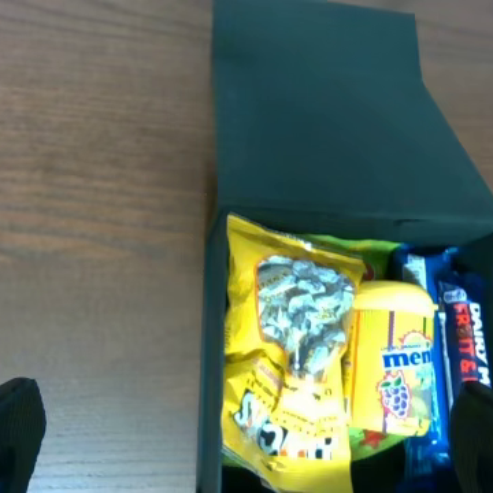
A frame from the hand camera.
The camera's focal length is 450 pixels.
The sideways direction that takes the gripper away from the yellow snack packet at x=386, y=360 is left.
In the photo, the yellow snack packet appears, relative to the yellow candy bag at x=292, y=281, more to the right.
Horizontal side of the lid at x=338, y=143 where the fingertips appear: left
Considering only the image's vertical axis, the way the lid lies from the yellow snack packet is up.
